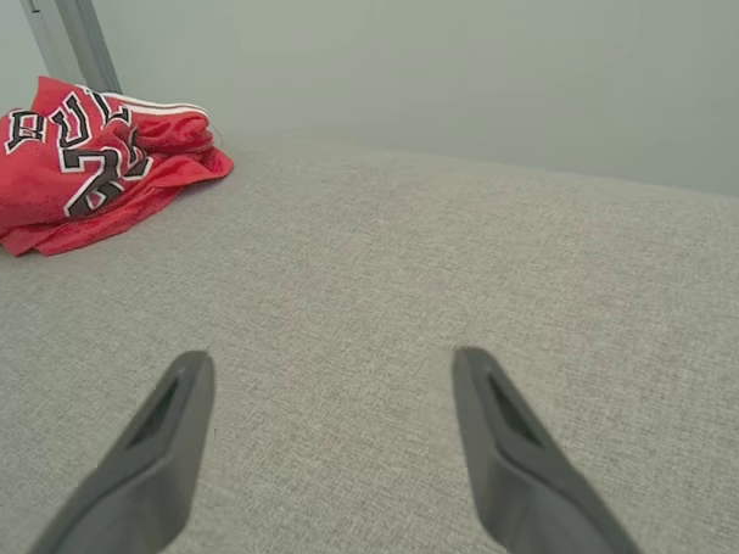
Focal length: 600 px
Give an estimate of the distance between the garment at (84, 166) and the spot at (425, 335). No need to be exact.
0.26 m.
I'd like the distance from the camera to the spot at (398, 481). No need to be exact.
0.23 m.
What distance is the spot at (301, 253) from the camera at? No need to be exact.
0.36 m.
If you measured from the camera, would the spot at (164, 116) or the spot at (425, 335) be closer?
The spot at (425, 335).
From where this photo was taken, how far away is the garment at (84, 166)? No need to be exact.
0.39 m.
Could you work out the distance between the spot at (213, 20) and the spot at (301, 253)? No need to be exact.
0.65 m.
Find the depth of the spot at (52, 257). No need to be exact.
0.39 m.
